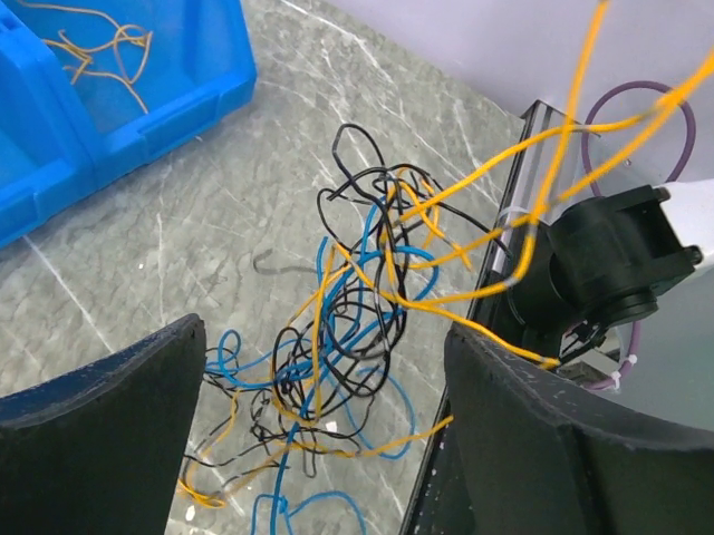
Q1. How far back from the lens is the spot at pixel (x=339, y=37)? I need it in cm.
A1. It's 53.2 cm away.

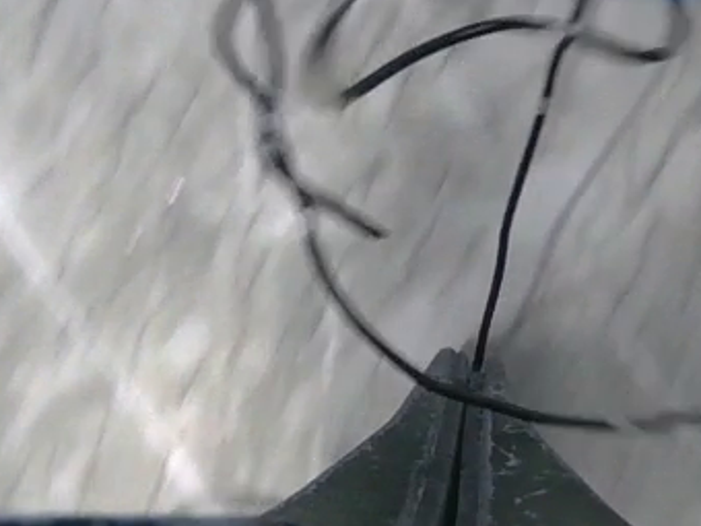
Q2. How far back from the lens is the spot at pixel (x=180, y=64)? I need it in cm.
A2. It's 15.3 cm away.

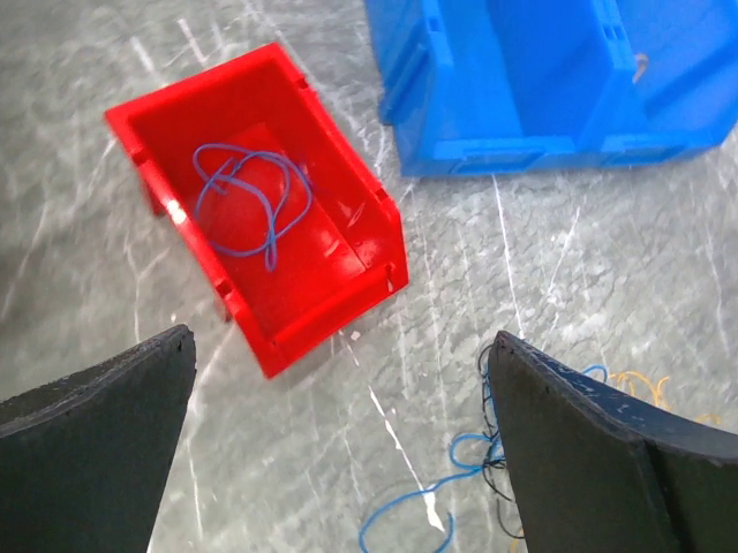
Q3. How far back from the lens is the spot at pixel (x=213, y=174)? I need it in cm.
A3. It's 36.4 cm away.

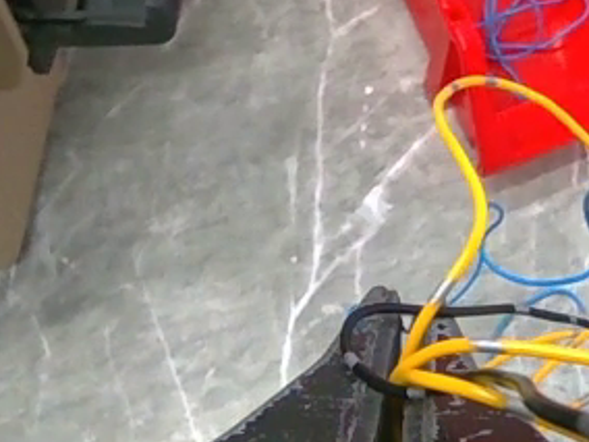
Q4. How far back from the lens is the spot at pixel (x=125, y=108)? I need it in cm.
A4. It's 45.0 cm away.

